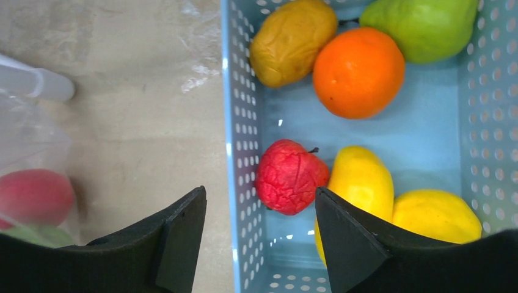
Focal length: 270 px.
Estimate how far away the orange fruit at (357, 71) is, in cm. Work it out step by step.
Real span ≈ 6.9 cm
Edges: (329, 43), (389, 103)
Apparent span = √((389 - 329)² + (103 - 43)²) = 85 px
Depth = focal length · real span / apparent span = 270 · 6.9 / 85 = 21.9 cm
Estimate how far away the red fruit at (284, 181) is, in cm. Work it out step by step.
Real span ≈ 6.1 cm
Edges: (265, 205), (309, 151)
Apparent span = √((309 - 265)² + (205 - 151)²) = 70 px
Depth = focal length · real span / apparent span = 270 · 6.1 / 70 = 23.5 cm
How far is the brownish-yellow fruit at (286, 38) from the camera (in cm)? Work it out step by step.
Real span ≈ 5.6 cm
Edges: (263, 23), (316, 57)
Apparent span = √((316 - 263)² + (57 - 23)²) = 63 px
Depth = focal length · real span / apparent span = 270 · 5.6 / 63 = 24.0 cm
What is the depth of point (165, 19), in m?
0.316
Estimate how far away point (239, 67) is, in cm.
23.0
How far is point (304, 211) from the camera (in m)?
0.278
